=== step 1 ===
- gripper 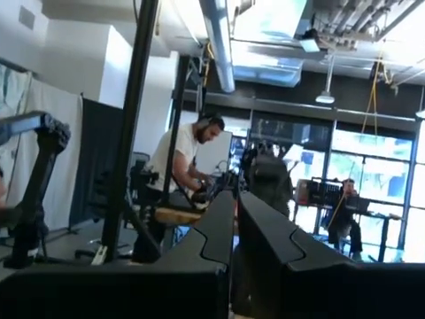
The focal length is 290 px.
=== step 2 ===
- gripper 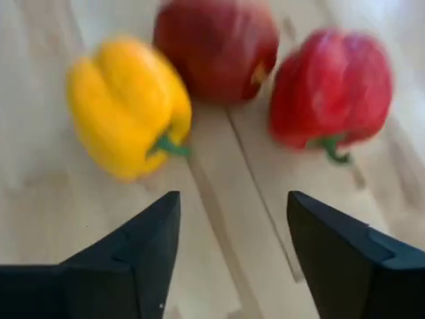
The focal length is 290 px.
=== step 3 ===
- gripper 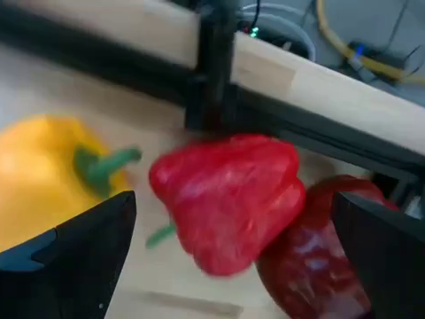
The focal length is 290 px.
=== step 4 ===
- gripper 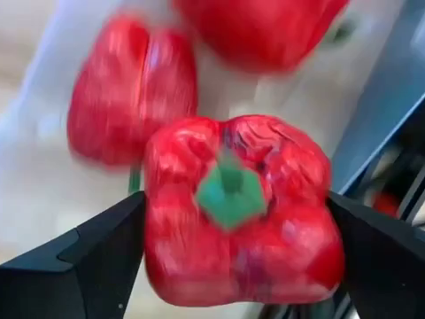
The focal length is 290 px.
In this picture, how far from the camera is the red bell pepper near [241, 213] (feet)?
0.3 feet.
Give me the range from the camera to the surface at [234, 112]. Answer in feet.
It's about 0.6 feet away.
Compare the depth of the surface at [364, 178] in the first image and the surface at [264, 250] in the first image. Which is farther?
The farther one is the surface at [364, 178] in the first image.
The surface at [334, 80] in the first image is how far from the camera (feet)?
About 11.9 feet.
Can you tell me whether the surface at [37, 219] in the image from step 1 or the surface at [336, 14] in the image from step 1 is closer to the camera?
The surface at [37, 219] in the image from step 1 is closer to the camera.
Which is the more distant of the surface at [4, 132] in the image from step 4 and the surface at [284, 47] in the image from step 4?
the surface at [4, 132] in the image from step 4
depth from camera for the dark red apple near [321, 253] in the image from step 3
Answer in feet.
Somewhere near 0.5 feet.
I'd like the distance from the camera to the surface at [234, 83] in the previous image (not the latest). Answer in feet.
Maybe 0.5 feet.
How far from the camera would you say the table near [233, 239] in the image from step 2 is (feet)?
Looks like 0.7 feet.
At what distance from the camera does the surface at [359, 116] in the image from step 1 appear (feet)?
Approximately 11.6 feet.
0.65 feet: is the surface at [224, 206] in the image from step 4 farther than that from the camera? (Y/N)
N
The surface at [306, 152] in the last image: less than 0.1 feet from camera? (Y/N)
N
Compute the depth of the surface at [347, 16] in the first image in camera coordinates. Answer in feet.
Roughly 8.4 feet from the viewpoint.
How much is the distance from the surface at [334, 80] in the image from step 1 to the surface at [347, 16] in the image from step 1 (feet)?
Roughly 3.8 feet in a straight line.
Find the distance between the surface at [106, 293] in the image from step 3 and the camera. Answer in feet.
0.3 feet.
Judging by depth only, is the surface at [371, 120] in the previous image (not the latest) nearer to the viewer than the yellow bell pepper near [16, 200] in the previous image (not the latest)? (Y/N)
N
